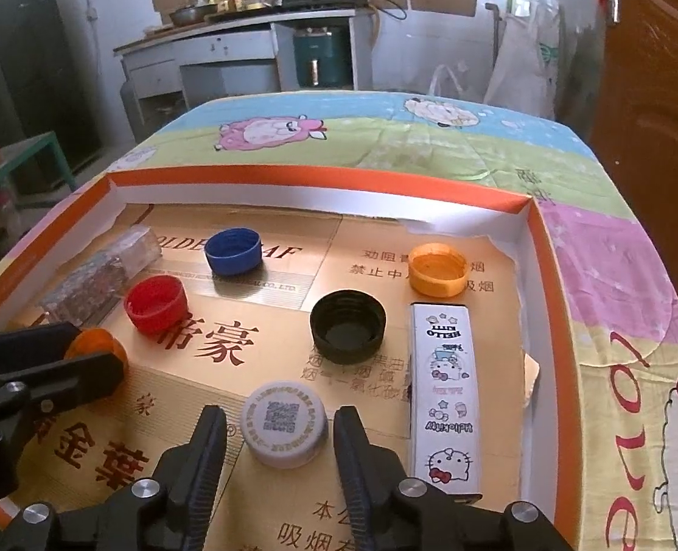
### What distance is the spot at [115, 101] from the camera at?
2.127m

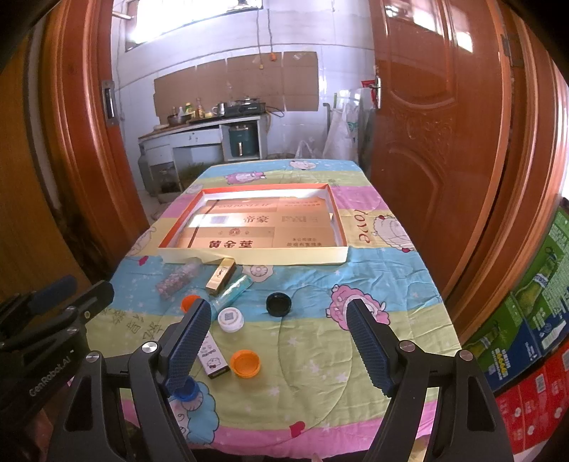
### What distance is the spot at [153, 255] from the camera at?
0.354m

